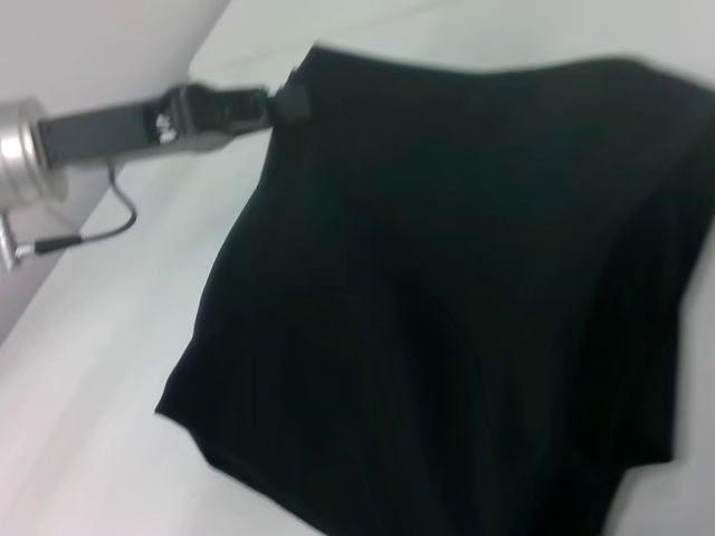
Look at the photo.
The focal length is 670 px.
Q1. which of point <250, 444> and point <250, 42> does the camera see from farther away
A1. Point <250, 42>.

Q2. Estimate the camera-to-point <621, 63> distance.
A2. About 33.4 cm.

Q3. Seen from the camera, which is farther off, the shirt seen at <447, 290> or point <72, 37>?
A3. Point <72, 37>.

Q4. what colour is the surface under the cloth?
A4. white

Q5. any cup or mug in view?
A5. no, none visible

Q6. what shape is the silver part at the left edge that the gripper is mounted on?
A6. roughly cylindrical

